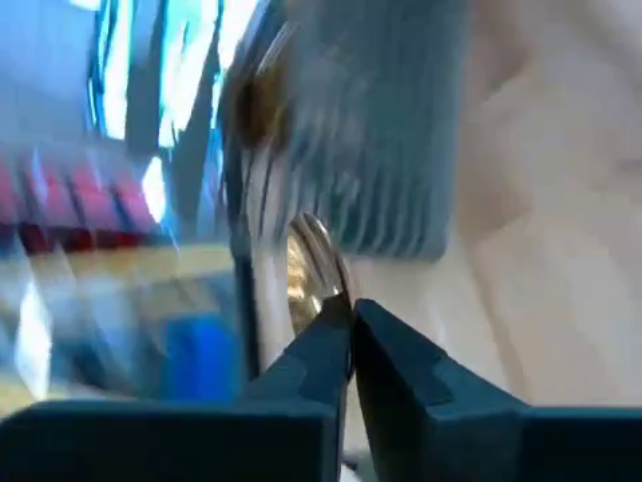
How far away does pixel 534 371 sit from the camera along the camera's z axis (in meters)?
0.239

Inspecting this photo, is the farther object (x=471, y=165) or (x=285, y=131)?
(x=471, y=165)

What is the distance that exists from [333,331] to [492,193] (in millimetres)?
225

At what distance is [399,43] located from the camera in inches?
11.20

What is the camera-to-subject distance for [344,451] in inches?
14.78

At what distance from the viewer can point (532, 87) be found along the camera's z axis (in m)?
0.261

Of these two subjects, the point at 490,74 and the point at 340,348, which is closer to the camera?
the point at 340,348

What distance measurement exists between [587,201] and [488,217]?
6.1cm

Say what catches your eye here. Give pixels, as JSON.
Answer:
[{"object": "slim gold-ended utensil", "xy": [312, 269]}]

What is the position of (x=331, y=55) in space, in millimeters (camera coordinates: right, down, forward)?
(6, -109, 254)

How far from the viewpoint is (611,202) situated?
21.6 centimetres

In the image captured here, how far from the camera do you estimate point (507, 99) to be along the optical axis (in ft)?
0.903

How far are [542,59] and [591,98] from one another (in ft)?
0.145

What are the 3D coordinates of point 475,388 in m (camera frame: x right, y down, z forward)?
(0.022, 0.021, 0.062)

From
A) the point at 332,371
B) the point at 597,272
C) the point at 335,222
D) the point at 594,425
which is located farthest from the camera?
the point at 335,222

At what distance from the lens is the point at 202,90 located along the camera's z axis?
0.297 metres

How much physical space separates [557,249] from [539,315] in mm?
37

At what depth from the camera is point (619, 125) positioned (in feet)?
0.711
